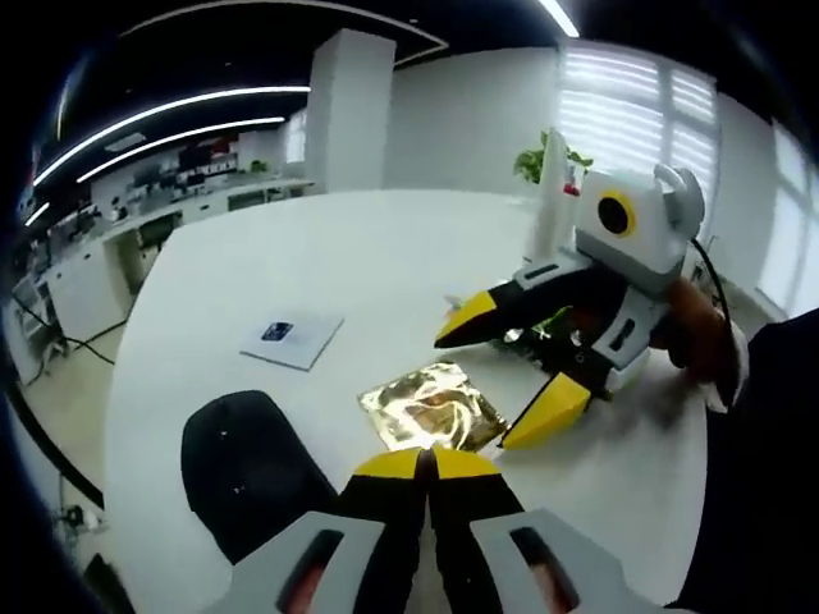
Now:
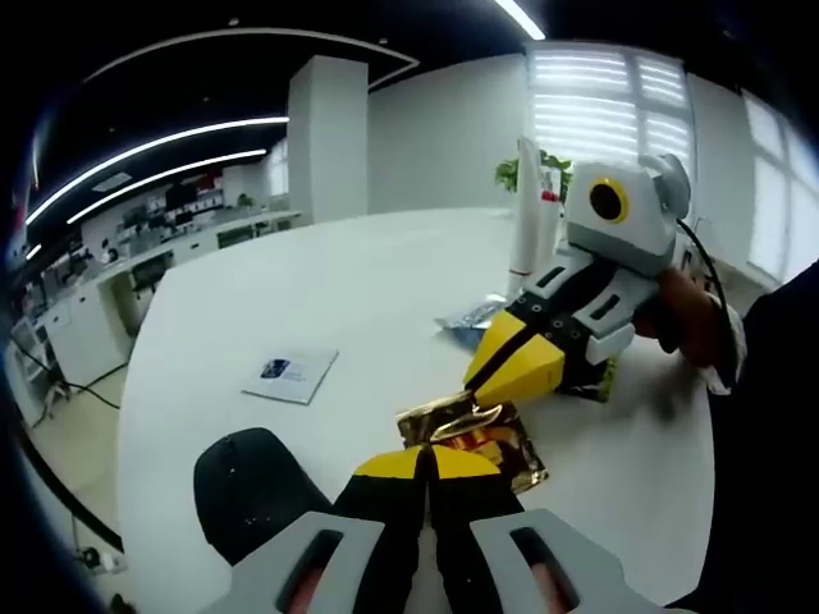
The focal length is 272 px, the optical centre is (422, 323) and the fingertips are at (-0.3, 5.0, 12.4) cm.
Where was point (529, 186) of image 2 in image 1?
[552, 177]
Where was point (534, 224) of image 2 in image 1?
[553, 216]
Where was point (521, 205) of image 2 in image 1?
[543, 195]
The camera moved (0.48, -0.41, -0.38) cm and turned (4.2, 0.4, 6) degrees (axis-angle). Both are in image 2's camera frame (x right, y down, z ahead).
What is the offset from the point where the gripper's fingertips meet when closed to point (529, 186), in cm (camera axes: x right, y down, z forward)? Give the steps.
In image 1: (552, 177)
Lens distortion: too large to triangulate
Depth by eye ≈ 24.4 cm
Right of the camera ≈ 11.3 cm
Down from the camera ≈ -14.5 cm
Offset = (right, down, depth) − fingertips = (11.3, -14.5, 24.4) − (-0.3, 5.0, 12.4) = (11.6, -19.5, 12.0) cm
Between the fingers? no
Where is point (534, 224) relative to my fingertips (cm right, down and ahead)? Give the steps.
In image 1: (553, 216)
Lens distortion: too large to triangulate
Depth by eye ≈ 26.7 cm
Right of the camera ≈ 12.4 cm
Down from the camera ≈ -10.9 cm
Offset = (right, down, depth) − fingertips = (12.4, -10.9, 26.7) − (-0.3, 5.0, 12.4) = (12.7, -15.9, 14.3) cm
Between the fingers? no
